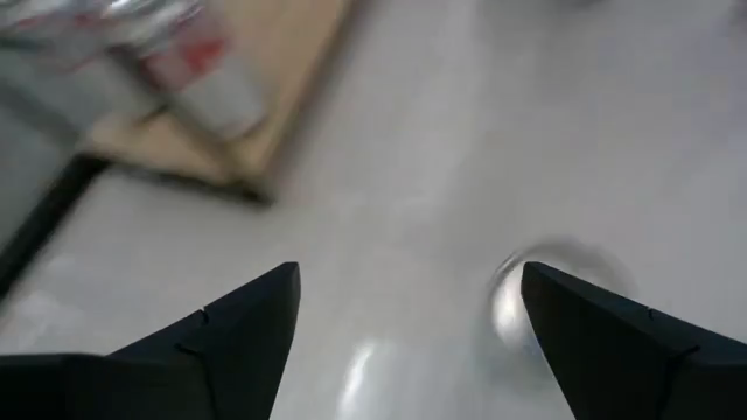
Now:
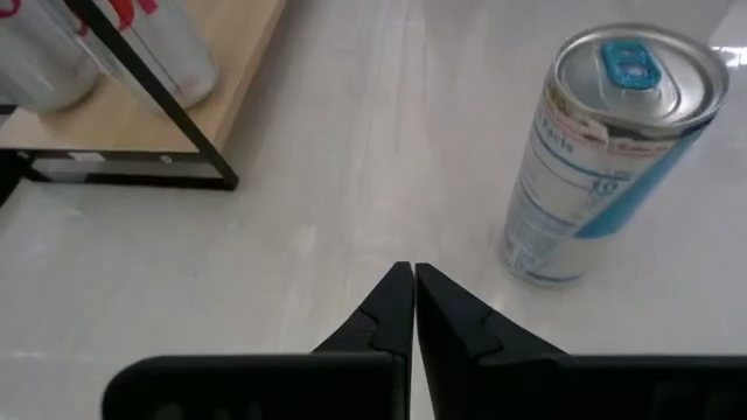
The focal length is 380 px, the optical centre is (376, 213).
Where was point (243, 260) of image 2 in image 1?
hidden
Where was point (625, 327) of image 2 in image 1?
hidden
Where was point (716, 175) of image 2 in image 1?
[695, 272]
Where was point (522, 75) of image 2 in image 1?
[535, 136]
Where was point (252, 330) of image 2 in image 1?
hidden
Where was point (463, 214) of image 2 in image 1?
[452, 271]
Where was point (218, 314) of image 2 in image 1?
hidden
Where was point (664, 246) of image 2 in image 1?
hidden
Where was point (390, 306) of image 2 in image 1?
on the gripper
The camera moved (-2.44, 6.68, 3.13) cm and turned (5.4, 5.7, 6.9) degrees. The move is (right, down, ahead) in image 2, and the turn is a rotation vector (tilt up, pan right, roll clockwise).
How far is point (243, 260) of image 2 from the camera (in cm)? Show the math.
Same point in image 1: hidden, so can't triangulate
Estimated depth: about 26.9 cm
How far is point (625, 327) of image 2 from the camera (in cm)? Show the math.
Same point in image 1: hidden, so can't triangulate
Estimated depth: about 21.4 cm
